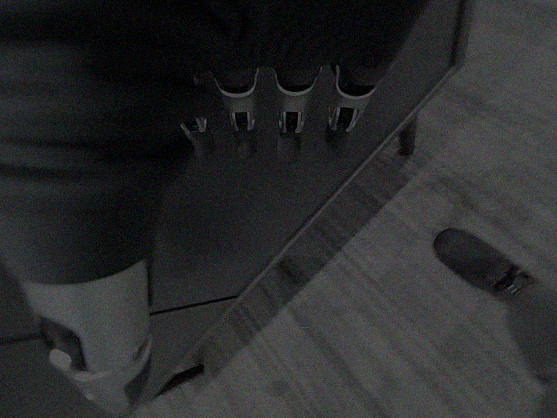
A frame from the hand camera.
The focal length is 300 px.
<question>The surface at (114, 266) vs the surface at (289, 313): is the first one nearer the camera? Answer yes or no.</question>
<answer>Yes</answer>
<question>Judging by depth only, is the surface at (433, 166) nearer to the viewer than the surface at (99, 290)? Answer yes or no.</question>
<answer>No</answer>
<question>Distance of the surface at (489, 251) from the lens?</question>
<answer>49cm</answer>
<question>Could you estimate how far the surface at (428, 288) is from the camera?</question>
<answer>52cm</answer>
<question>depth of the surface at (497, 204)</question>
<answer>51cm</answer>
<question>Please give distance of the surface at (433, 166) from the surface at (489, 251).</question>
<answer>17cm</answer>
